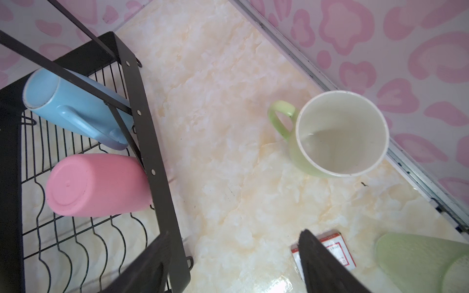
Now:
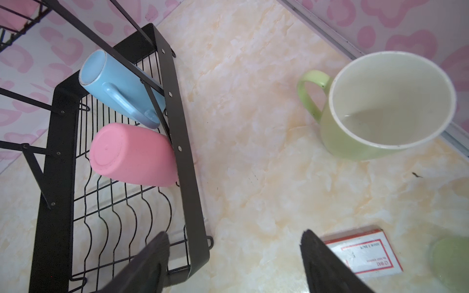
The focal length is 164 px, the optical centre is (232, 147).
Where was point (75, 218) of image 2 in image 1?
[25, 256]
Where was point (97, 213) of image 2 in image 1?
[56, 246]
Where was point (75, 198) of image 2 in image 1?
[24, 231]
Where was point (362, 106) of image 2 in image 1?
[322, 126]
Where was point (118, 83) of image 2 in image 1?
[76, 105]
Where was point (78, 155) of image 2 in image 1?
[24, 180]
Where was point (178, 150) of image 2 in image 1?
[152, 174]
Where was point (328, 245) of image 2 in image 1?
[298, 251]
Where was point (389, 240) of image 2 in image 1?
[345, 242]
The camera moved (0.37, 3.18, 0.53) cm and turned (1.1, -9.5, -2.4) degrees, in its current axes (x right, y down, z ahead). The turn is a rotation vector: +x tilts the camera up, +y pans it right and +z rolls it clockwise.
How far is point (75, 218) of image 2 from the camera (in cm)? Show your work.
In image 1: (25, 256)
Lens distortion: small, but non-square pixels can throw off triangulation
Estimated depth ≈ 32.8 cm
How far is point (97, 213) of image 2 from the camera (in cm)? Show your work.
In image 1: (56, 246)
Lens distortion: small, but non-square pixels can throw off triangulation
Estimated depth ≈ 31.5 cm
